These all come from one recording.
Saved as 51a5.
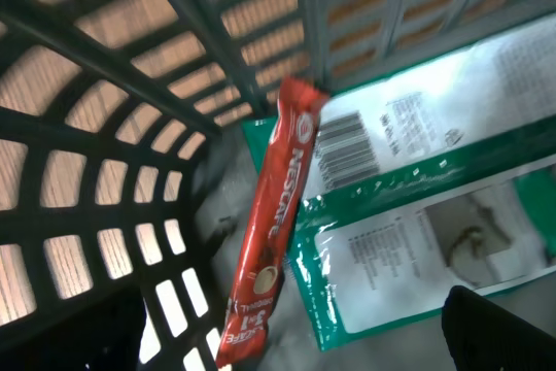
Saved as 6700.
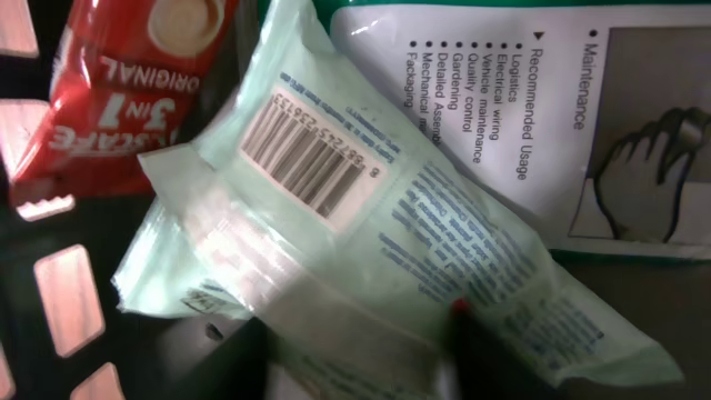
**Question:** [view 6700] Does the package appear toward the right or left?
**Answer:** Left

